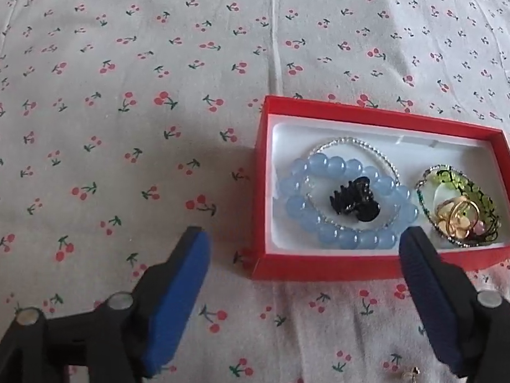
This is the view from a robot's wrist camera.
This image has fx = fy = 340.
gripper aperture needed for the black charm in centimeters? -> 2
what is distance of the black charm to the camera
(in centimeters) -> 17
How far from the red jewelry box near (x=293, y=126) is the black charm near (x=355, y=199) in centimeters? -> 6
